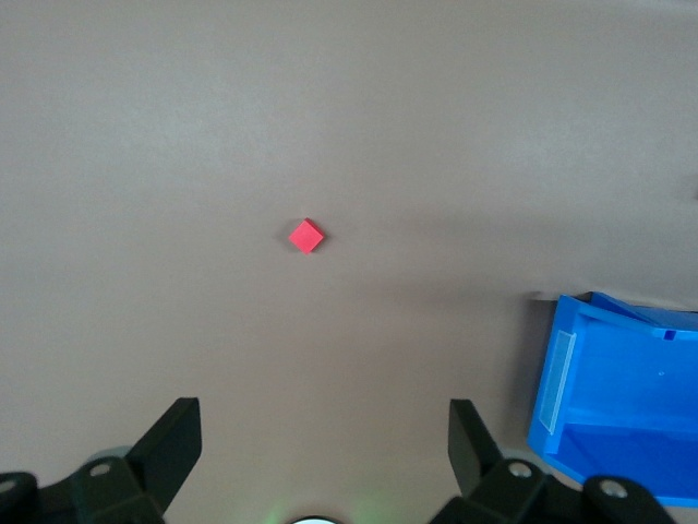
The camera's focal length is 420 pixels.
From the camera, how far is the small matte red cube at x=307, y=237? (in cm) The depth is 58.9 cm.
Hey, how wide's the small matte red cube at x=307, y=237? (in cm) My estimate is 4.0 cm.
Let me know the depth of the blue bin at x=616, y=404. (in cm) The blue bin at x=616, y=404 sits about 67.2 cm away.
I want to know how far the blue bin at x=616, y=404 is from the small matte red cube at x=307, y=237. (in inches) Best guess: 22.0 in.
